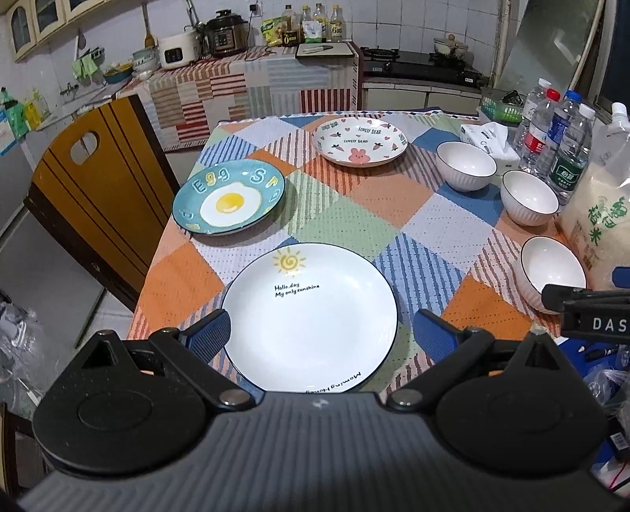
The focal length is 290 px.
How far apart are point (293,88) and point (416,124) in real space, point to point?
88 cm
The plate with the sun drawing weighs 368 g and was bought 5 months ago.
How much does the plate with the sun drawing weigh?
The plate with the sun drawing weighs 368 g.
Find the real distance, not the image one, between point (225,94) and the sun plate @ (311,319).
138 cm
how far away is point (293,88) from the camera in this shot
132 cm
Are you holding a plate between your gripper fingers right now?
No, there is nothing held between my gripper fingers.
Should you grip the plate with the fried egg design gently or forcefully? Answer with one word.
Gently
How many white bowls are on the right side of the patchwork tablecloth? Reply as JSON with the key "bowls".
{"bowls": 3}
